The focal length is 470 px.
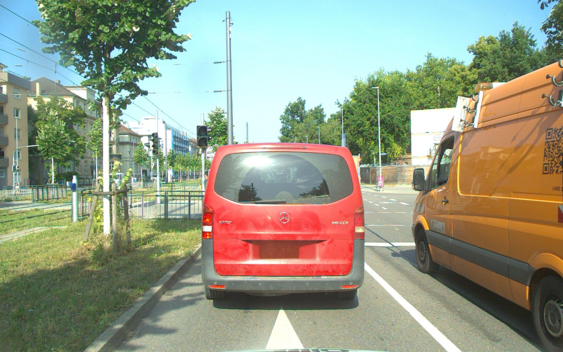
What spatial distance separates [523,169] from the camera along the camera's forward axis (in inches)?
185

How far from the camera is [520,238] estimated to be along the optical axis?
4.70m

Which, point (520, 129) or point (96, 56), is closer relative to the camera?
point (520, 129)

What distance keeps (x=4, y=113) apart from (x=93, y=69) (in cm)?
6624

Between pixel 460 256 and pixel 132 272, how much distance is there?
4584mm

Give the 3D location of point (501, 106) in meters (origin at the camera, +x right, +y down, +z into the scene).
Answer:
(2.43, -0.72, 5.33)

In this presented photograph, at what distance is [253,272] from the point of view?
4.86 m

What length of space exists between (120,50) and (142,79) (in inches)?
62.5

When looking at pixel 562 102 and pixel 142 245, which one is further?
pixel 142 245

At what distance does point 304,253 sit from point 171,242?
18.3 feet

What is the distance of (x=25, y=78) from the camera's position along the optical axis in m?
69.5

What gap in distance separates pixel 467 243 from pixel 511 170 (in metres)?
1.32

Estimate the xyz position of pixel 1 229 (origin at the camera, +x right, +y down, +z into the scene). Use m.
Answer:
(-8.35, 1.57, 13.90)

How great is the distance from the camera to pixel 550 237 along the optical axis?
4200mm

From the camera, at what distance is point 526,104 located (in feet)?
15.7

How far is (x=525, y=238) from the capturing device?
181 inches

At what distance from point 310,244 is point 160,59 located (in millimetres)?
5059

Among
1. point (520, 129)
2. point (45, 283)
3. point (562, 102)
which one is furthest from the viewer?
point (45, 283)

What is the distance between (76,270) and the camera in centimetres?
703

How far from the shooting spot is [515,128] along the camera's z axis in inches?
195

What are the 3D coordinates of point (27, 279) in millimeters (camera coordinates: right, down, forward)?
(-3580, 1398, 6555)

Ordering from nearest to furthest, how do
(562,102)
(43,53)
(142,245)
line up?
(562,102) < (43,53) < (142,245)

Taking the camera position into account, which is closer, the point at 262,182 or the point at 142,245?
the point at 262,182
